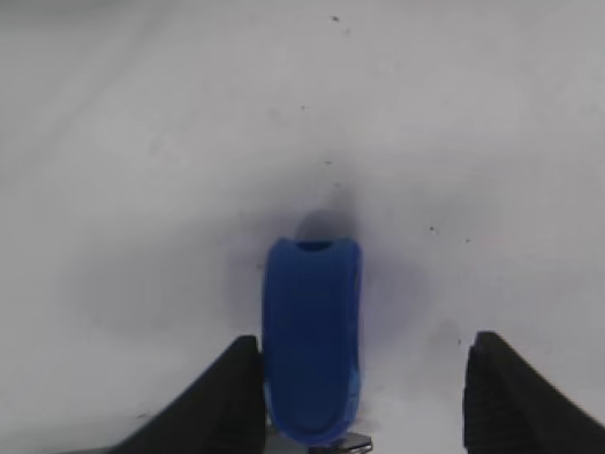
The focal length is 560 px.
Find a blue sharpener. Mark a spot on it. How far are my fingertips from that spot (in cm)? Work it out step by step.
Where the fingertips would meet: pixel (362, 350), depth ≈ 12.1 cm
Blue sharpener: pixel (312, 277), depth ≈ 11.1 cm
Ahead = object depth − fingertip depth = 11.1 − 12.1 = -1.0 cm
Right of the fingertips ≈ -1.0 cm
Down from the fingertips ≈ -1.7 cm
Straight-line distance = √(ahead² + right² + down²) = √((-1.0)² + (-1.0)² + (-1.7)²) = 2.2 cm
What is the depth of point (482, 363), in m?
0.10
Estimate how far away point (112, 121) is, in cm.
12.9
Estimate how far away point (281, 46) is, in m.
0.12
